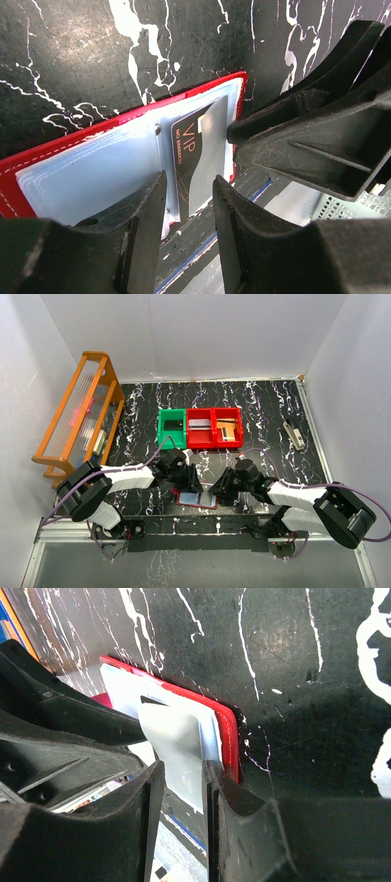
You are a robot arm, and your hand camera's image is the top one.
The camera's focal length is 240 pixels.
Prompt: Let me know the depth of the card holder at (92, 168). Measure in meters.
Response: 0.119 m

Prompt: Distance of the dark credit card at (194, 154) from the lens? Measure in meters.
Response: 0.165 m

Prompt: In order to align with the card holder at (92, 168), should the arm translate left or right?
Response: Left

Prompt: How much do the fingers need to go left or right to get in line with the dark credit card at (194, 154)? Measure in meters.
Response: 0.004 m to the right

